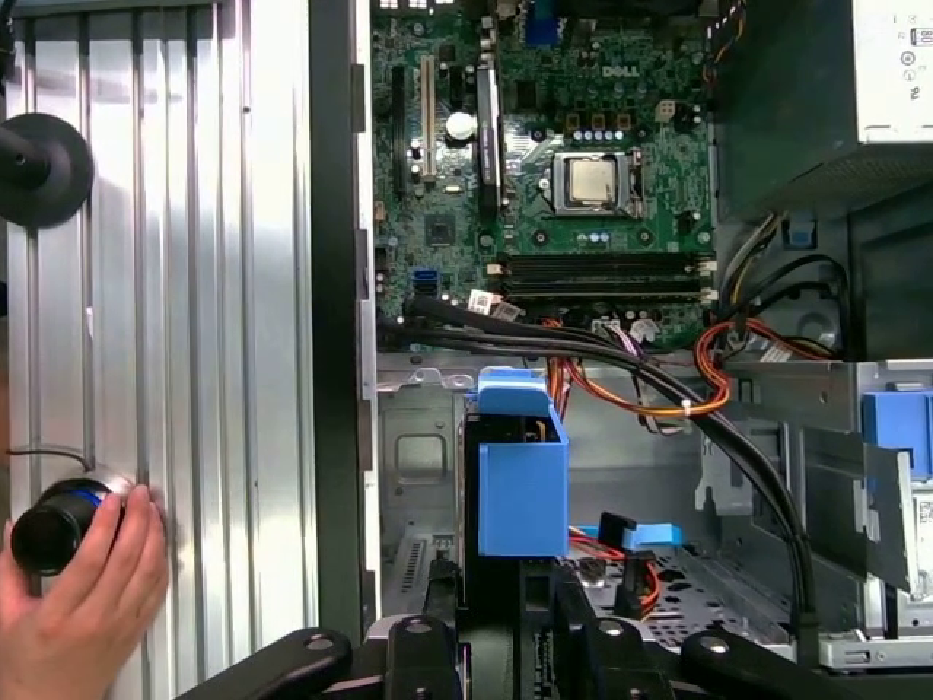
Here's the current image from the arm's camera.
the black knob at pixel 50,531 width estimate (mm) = 38
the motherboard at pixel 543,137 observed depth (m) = 0.413
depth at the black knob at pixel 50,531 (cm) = 37.1
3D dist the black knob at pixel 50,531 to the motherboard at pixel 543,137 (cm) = 42.6
